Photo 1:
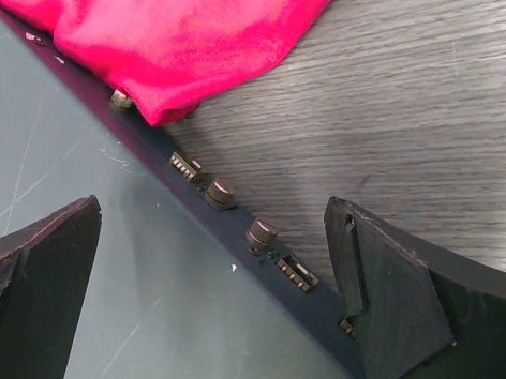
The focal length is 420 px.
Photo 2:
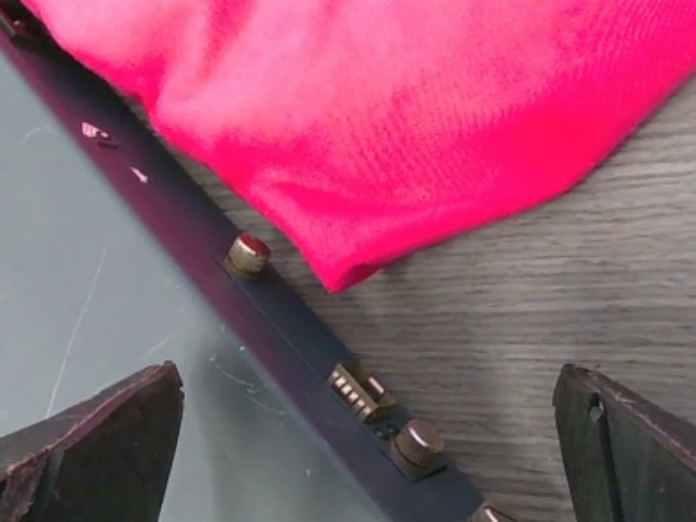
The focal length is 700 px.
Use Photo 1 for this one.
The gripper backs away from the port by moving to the left.
